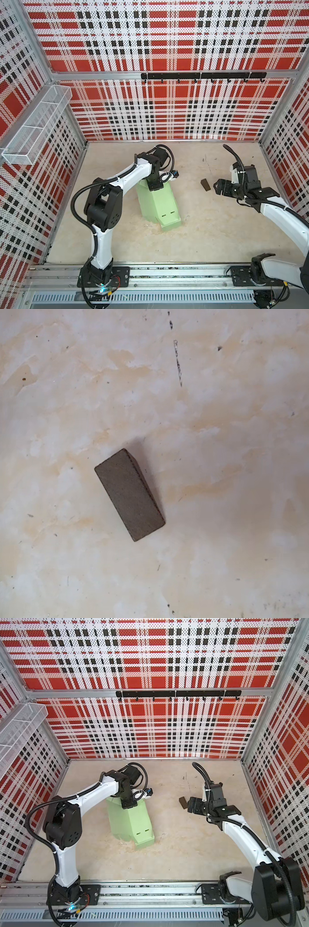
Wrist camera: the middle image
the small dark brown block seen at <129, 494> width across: 3 cm
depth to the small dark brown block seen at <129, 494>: 23 cm
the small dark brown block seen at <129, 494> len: 6 cm
